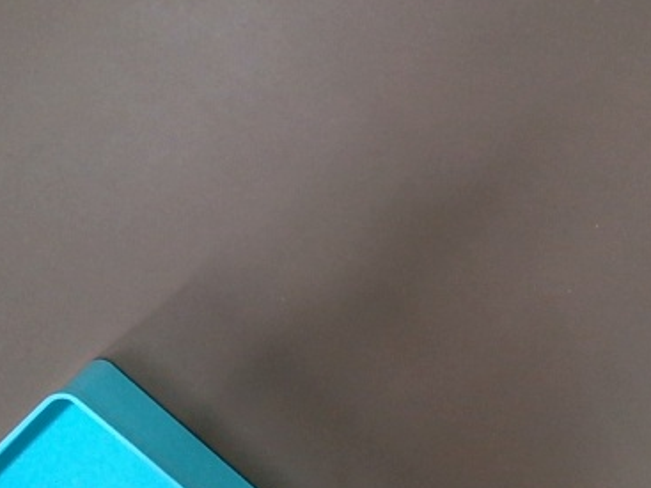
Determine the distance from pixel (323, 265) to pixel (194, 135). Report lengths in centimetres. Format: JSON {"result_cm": 14.2}
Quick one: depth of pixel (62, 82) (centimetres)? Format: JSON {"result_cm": 51.7}
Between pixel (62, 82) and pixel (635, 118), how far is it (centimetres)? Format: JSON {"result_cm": 44.9}
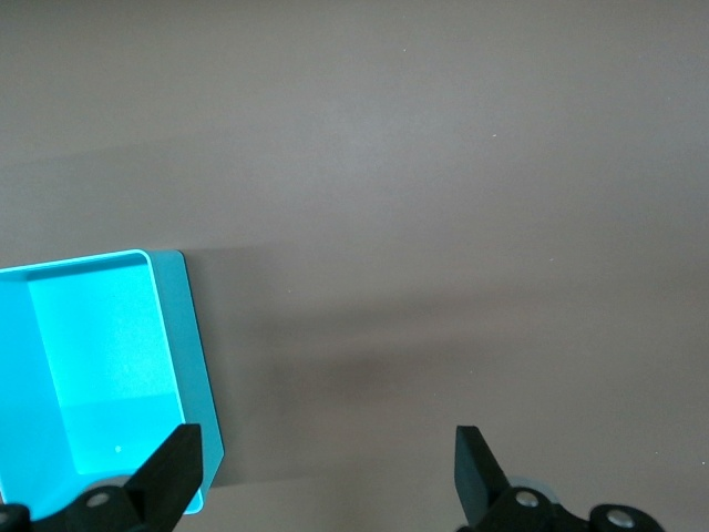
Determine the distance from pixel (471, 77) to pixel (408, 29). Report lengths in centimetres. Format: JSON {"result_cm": 9.6}
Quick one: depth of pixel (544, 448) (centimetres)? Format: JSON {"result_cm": 59.3}
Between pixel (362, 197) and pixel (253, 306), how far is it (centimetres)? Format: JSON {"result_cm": 20.6}
